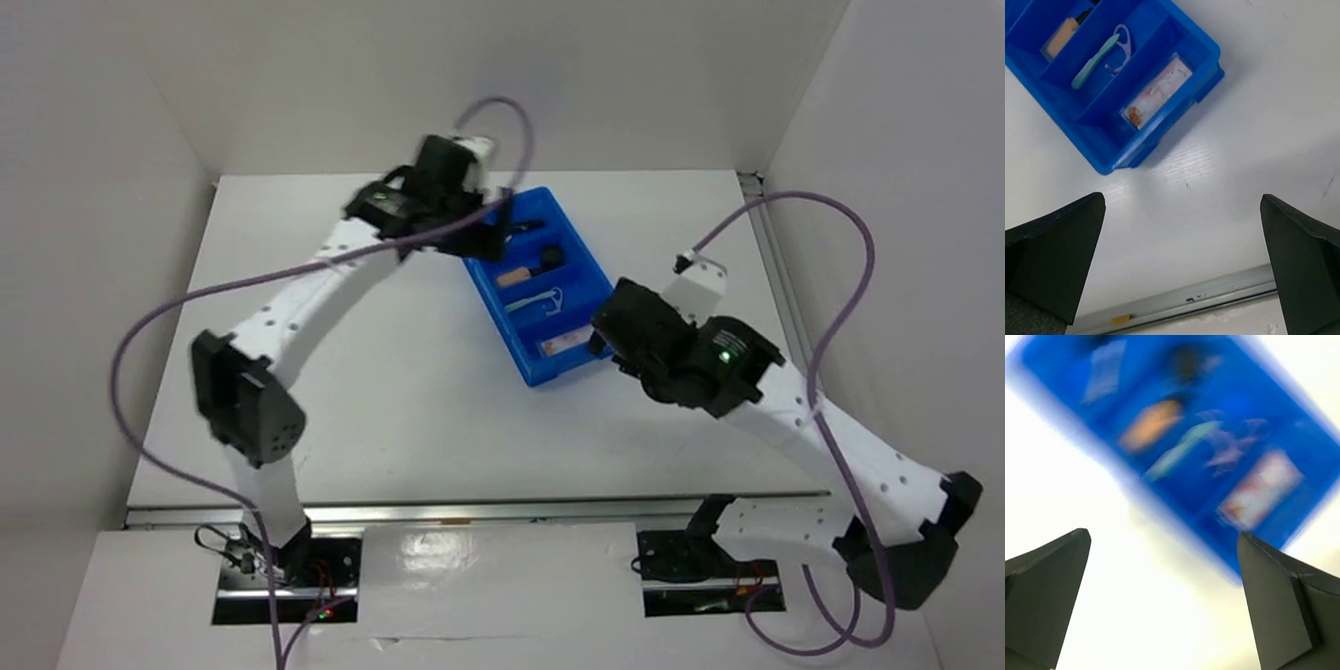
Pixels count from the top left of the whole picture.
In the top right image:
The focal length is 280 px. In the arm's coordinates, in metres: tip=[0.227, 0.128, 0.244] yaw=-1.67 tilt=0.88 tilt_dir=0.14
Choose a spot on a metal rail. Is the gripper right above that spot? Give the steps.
Metal rail: pixel (1193, 296)
Going straight down, the gripper lands at: (1234, 175)
Offset right in the image: about -0.057 m
Offset up in the image: about -0.176 m
Image right, in the arm's axes = (cos(yaw), sin(yaw)) = (cos(-1.67), sin(-1.67)) = (-0.099, -0.995)
Image up, in the arm's axes = (-sin(yaw), cos(yaw)) = (0.995, -0.099)
Move = offset right * image right + offset up * image up = -0.057 * (-0.099, -0.995) + (-0.176) * (0.995, -0.099) = (-0.169, 0.074) m
Goal = tip + move = (0.227, 0.128) + (-0.169, 0.074) = (0.058, 0.202) m
Distance to move = sqrt((-0.169)^2 + 0.074^2) = 0.184 m
Lined up (within 0.02 m)? 0.184 >= 0.02, so no
